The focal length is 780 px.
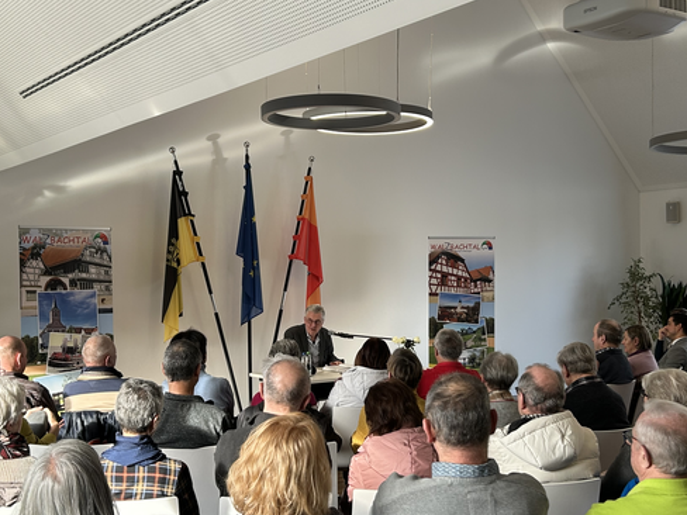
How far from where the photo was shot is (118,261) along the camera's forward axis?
24.3 feet

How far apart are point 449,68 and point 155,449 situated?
291 inches

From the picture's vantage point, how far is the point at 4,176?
22.6ft

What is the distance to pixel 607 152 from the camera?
35.8 feet

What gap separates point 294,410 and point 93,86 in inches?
99.1

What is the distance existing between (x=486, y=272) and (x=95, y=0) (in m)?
6.69

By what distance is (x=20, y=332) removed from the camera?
6.92 meters

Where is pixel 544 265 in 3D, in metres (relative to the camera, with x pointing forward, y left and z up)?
(10.19, -2.64, -0.10)

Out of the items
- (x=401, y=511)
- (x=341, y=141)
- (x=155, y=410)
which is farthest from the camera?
(x=341, y=141)

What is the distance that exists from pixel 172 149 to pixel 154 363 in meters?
2.08

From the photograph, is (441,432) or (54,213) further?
(54,213)

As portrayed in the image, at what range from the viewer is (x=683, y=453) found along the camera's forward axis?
2.32 meters

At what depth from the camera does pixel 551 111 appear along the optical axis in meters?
10.3

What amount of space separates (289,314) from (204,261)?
3.81ft

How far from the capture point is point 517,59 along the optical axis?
996 cm

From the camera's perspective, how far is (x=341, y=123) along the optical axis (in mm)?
6651

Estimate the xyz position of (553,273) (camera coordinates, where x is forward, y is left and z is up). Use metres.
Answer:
(10.26, -2.79, -0.21)

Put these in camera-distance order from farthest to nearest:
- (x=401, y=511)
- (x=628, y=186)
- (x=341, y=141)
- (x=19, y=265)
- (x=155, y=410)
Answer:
(x=628, y=186)
(x=341, y=141)
(x=19, y=265)
(x=155, y=410)
(x=401, y=511)

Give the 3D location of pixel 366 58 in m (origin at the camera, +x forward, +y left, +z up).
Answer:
(8.77, -0.26, 2.24)

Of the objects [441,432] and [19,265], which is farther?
[19,265]

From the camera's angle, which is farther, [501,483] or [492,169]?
[492,169]

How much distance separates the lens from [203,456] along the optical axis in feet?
11.9

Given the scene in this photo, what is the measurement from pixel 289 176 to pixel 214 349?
1997 mm
